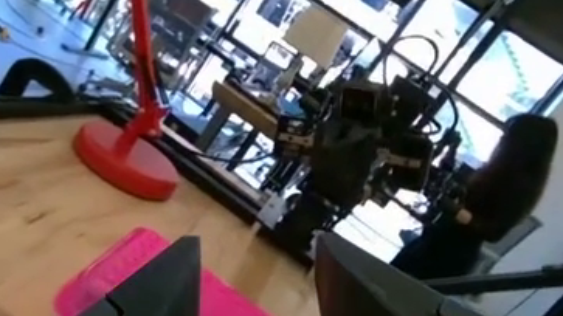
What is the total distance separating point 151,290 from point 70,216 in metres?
0.43

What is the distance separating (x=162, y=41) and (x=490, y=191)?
2917 millimetres

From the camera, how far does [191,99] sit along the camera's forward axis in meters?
3.81

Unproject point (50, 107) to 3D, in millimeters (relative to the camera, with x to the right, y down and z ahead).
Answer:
(-310, -68, 641)

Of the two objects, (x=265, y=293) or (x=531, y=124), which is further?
(x=531, y=124)

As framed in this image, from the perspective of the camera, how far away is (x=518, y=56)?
13.403 feet

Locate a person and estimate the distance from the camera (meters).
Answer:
[509, 183], 1.499 meters

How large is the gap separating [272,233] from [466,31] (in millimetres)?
3756

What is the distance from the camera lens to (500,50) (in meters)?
4.10

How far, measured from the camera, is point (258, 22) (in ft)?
13.22

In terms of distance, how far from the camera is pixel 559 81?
4.06 metres

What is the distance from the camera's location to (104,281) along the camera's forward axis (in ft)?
0.99

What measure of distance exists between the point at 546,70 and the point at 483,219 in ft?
9.93

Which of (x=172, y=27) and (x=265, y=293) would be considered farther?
(x=172, y=27)

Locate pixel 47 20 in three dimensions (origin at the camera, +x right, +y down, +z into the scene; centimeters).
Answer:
(-213.5, -125.7, 437.2)

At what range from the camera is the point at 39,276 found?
1.183 ft

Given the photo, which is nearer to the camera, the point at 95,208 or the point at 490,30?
the point at 95,208

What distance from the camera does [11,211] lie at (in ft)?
1.34
